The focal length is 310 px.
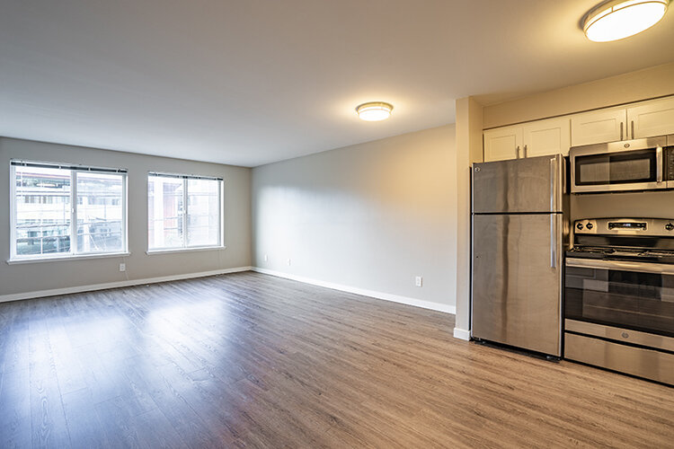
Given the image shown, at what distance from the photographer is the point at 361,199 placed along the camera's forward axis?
510cm

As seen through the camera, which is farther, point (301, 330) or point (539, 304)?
point (301, 330)

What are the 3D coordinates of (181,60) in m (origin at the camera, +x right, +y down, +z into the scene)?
(-1.22, -1.29, 2.45)

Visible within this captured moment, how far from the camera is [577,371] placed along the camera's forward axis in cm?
253

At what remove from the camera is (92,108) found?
11.2ft

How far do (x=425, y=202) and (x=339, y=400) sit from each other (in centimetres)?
290

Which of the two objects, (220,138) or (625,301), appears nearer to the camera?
(625,301)

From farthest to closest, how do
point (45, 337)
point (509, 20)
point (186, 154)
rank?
point (186, 154), point (45, 337), point (509, 20)

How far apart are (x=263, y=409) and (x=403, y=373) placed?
1127 millimetres

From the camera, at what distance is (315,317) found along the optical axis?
3932 mm

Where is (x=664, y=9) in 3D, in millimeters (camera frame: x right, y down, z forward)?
(1868, -1228, 1767)

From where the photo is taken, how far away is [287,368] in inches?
103

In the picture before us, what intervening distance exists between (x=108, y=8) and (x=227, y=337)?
289cm

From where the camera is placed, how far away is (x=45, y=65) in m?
2.48

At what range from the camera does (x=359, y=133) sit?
178 inches

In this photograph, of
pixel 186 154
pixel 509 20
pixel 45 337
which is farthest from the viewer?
pixel 186 154

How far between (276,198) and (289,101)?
3.59m

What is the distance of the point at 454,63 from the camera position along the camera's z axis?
8.20 feet

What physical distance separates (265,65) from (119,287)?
513 centimetres

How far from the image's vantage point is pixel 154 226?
20.0ft

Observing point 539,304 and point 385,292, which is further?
point 385,292

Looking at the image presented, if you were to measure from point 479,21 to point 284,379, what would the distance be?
113 inches

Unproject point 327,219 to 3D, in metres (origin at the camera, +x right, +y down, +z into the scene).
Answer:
(-0.17, -0.09, 5.66)
